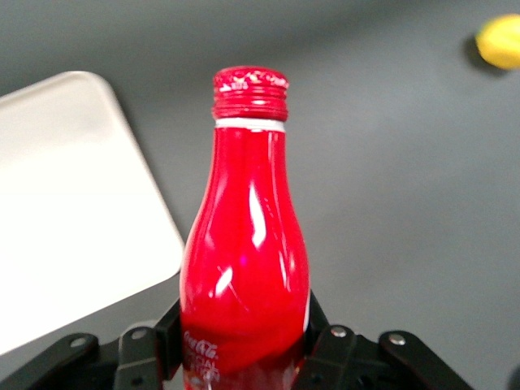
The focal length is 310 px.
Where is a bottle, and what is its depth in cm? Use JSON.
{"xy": [246, 292], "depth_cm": 10.3}
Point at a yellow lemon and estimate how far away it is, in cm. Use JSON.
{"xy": [497, 40], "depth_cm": 39.2}
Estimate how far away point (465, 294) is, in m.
0.449
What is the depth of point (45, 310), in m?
0.385
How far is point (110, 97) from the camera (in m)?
0.381
